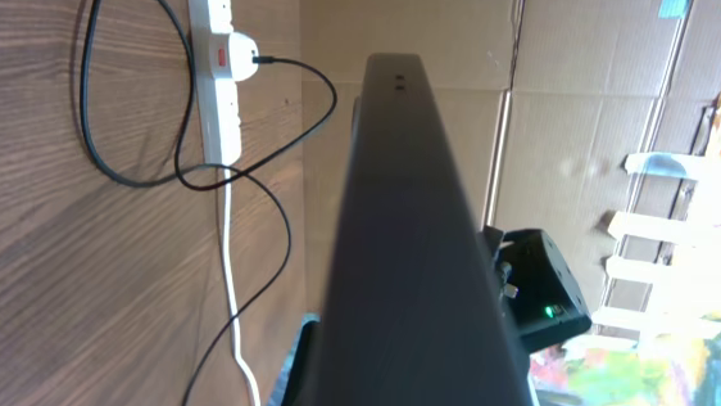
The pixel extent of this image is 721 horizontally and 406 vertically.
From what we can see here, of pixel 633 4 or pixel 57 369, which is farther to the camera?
pixel 633 4

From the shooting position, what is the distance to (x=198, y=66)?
46.2 centimetres

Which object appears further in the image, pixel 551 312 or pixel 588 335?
pixel 588 335

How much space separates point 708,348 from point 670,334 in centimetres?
10.7

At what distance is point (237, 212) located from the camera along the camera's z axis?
2.019ft

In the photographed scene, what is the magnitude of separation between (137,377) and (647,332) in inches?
45.69

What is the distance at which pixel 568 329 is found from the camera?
0.856ft

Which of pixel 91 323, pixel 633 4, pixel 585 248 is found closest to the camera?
pixel 91 323

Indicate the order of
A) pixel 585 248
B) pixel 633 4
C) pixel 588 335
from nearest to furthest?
pixel 633 4
pixel 585 248
pixel 588 335

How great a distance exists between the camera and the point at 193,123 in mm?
471

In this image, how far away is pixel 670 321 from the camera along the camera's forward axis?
3.369ft

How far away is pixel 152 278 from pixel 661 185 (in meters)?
1.01

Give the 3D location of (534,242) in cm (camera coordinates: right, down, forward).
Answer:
(10.5, 2.4, 25.0)

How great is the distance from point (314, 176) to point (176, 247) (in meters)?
0.56

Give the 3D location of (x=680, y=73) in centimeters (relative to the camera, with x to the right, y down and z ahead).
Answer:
(64.5, -26.0, 83.0)

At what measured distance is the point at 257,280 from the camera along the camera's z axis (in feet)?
2.34

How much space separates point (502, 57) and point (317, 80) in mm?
393

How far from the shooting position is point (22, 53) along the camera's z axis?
0.857 feet

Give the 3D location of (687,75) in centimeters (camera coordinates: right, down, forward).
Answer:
(65.7, -25.7, 83.0)

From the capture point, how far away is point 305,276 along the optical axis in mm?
1071

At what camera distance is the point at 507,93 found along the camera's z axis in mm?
888

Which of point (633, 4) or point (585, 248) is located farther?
point (585, 248)

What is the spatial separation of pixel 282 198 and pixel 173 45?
0.45 meters
